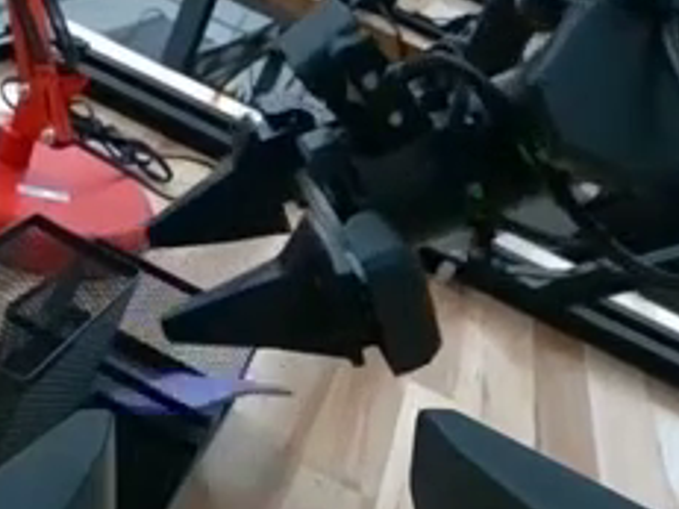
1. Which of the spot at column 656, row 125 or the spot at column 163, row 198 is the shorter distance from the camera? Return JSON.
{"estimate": "spot at column 656, row 125"}
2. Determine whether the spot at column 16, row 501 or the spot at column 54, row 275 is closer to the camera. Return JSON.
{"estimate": "spot at column 16, row 501"}
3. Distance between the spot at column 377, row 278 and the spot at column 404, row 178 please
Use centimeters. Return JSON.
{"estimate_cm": 5.2}
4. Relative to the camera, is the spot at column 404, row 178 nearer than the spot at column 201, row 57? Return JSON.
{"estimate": true}
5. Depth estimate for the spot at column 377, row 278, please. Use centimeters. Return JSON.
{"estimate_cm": 36.0}
